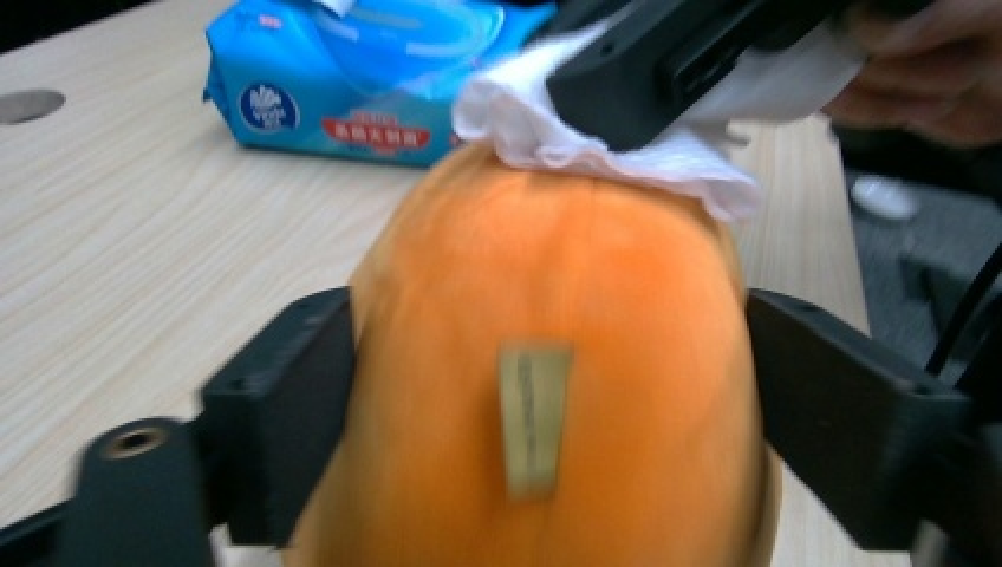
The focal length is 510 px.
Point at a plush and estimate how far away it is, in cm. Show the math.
Position in the image: (521, 256)
Opposite edges: (358, 355), (750, 355)
Apparent size = 750 - 358 = 392 px
True size ≈ 6.4 cm
Distance = focal length × true size / apparent size = 510 × 6.4 / 392 = 8.3 cm
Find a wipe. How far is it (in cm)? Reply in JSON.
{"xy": [783, 83], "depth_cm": 11.1}
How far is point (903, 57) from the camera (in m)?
0.138
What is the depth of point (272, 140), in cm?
29.7
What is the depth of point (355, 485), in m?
0.078
